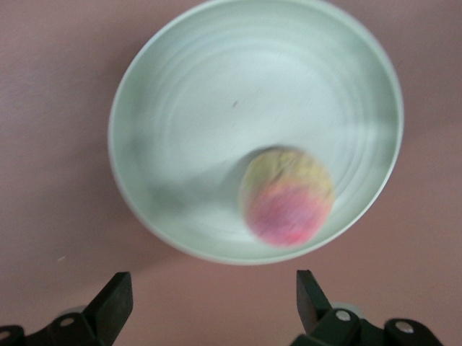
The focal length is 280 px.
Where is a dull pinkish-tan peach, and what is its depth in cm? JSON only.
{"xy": [286, 192], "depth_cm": 21.5}
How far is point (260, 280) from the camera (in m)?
0.328
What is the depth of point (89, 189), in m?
0.260
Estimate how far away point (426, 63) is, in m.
0.212
